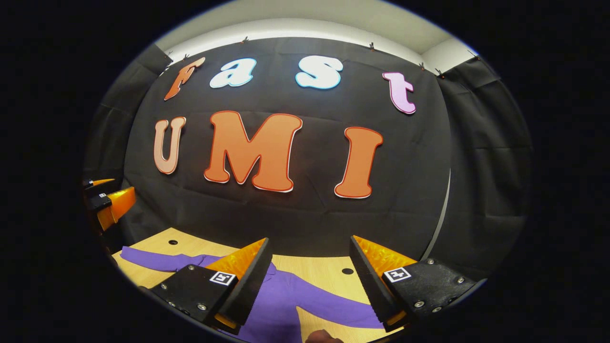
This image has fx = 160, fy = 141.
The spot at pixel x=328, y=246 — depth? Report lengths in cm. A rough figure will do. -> 65 cm
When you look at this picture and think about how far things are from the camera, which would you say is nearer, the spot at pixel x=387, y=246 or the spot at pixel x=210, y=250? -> The spot at pixel x=210, y=250
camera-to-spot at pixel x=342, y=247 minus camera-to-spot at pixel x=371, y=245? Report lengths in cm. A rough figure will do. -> 55 cm
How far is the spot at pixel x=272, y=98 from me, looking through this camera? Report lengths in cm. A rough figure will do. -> 48 cm
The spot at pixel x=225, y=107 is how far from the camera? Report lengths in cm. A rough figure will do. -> 47 cm
